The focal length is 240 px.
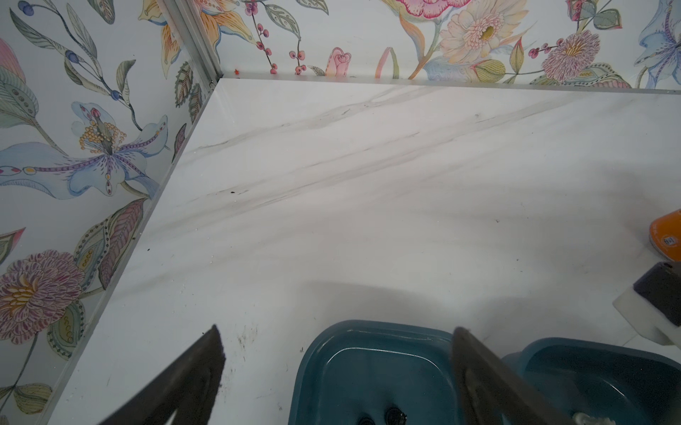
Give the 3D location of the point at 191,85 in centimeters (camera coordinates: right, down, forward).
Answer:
(-30.1, -23.4, 49.5)

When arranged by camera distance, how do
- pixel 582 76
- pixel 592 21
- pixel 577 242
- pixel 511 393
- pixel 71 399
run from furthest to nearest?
pixel 582 76 > pixel 592 21 > pixel 577 242 > pixel 71 399 > pixel 511 393

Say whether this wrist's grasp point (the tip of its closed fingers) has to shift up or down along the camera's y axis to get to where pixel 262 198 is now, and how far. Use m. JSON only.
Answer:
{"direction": "up", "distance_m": 0.062}

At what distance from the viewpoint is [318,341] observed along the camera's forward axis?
205 millimetres

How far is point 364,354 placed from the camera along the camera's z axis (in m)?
0.25

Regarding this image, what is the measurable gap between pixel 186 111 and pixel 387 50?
0.42 meters

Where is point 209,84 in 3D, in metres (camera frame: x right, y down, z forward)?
(-0.283, -0.254, 0.532)

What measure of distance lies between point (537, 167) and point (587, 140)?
0.390 feet

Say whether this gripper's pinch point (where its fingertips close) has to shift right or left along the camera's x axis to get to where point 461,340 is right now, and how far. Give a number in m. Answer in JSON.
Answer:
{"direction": "right", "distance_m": 0.046}

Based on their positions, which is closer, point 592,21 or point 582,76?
point 592,21

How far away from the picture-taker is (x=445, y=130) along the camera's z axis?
41.5 centimetres

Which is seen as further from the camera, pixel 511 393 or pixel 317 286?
pixel 317 286

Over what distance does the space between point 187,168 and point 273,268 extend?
0.22 m

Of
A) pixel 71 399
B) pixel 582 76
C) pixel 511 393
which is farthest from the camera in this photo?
pixel 582 76

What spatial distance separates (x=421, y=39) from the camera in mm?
458

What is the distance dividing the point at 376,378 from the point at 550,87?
623 millimetres

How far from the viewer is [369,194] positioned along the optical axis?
1.165 feet

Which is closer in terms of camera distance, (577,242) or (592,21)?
(577,242)

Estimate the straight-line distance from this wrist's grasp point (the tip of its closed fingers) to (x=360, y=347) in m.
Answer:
0.19

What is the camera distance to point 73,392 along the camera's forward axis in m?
0.24

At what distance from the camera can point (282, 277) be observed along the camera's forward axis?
0.30m

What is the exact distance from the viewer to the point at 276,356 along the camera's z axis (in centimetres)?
25.7

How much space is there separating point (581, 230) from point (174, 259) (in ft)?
1.77

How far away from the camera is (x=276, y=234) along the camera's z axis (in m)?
0.33

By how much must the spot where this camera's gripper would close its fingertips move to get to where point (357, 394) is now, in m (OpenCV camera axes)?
(0.021, 0.124, 0.144)

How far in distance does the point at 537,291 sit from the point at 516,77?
43.2cm

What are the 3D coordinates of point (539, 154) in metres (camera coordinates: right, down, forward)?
(0.328, -0.079, 0.387)
